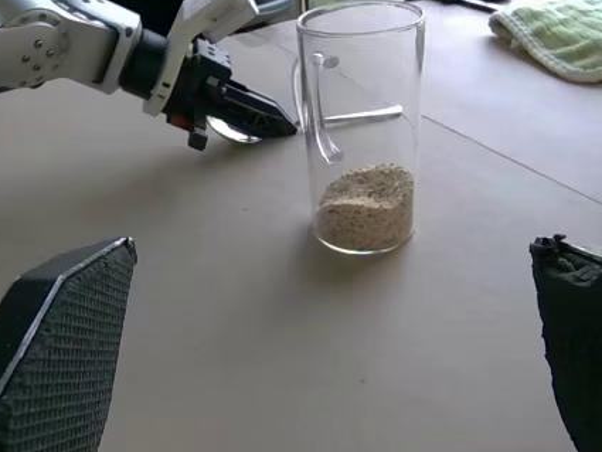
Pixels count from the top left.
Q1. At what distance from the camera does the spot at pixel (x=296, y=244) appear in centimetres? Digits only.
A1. 33.2

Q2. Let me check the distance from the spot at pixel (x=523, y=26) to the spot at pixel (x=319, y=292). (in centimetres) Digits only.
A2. 38.4

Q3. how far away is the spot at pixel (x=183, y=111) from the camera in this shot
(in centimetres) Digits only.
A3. 39.2

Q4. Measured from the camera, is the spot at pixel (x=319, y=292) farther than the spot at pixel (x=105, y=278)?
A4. Yes

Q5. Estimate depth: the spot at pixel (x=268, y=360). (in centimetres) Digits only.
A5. 26.3

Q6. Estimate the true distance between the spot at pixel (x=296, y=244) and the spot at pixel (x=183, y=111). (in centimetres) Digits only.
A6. 13.5

